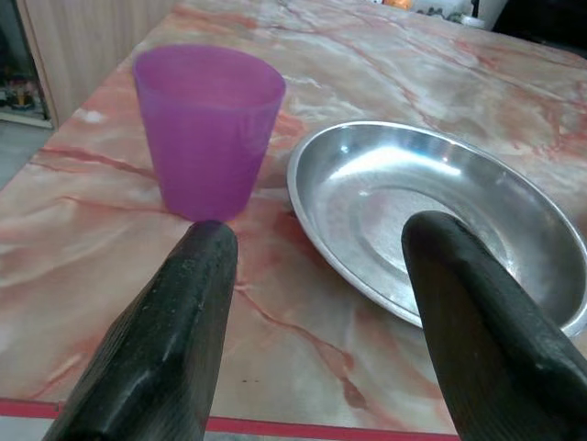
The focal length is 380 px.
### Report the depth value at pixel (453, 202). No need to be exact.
Its depth is about 280 millimetres.

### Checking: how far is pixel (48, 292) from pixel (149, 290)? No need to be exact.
That's roughly 140 millimetres.

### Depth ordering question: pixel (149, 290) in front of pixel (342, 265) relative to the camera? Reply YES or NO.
YES

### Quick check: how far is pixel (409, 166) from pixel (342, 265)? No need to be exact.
It comes to 144 millimetres.

